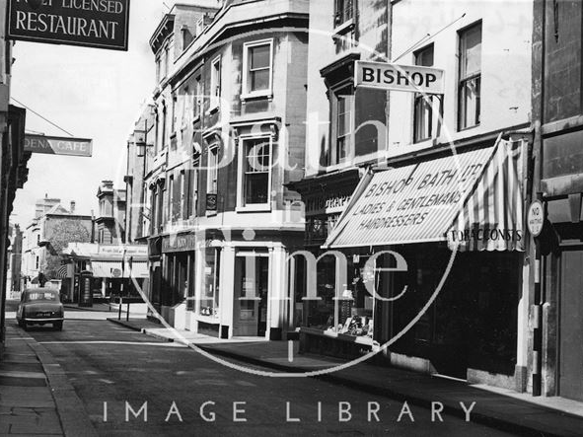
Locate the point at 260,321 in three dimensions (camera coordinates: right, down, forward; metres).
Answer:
(-1.13, 3.79, 30.18)

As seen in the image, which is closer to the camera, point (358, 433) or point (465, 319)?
point (358, 433)

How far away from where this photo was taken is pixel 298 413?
12501 millimetres

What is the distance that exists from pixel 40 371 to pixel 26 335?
14.3 meters

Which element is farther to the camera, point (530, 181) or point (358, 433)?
point (530, 181)

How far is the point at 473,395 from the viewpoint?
14.4 meters

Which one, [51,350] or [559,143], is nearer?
[559,143]

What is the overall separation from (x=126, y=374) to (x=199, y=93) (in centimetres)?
1867

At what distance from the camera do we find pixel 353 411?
42.5 feet

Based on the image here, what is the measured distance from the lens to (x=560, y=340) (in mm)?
13934

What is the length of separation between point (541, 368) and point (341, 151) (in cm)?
1004

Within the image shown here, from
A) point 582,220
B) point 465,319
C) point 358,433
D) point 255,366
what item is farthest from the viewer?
point 255,366

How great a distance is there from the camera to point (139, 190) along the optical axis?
207 ft

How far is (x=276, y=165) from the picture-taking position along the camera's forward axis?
2933 centimetres

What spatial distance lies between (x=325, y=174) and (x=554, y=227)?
9.94 metres

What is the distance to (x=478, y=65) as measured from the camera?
54.2ft

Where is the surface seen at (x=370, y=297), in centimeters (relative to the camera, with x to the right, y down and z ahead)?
(195, 195, 2026)

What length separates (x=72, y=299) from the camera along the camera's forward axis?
2856 inches

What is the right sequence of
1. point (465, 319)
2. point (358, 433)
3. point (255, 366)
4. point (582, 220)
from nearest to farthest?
point (358, 433), point (582, 220), point (465, 319), point (255, 366)

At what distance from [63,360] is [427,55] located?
39.2ft

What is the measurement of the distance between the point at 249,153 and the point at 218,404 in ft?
58.1

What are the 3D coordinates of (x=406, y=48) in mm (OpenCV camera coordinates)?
(2711, -3986, 19230)

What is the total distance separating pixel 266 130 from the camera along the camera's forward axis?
1164 inches
